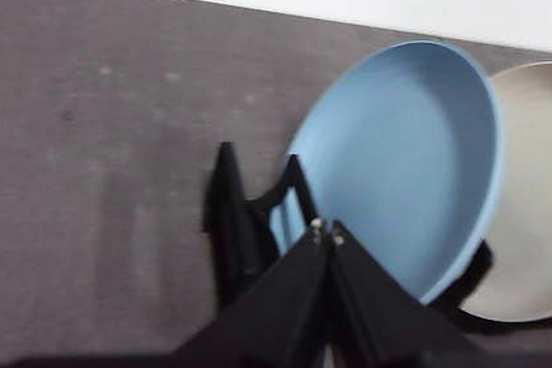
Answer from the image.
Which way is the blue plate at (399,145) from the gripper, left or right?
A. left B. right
B.
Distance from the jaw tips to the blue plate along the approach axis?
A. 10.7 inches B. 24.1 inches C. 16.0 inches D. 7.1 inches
A.
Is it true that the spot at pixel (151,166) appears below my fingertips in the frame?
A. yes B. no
B.
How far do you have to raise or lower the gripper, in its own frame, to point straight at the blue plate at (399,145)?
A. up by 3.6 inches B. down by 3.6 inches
B.
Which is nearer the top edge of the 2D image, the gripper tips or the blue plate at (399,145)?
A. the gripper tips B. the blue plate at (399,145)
B.
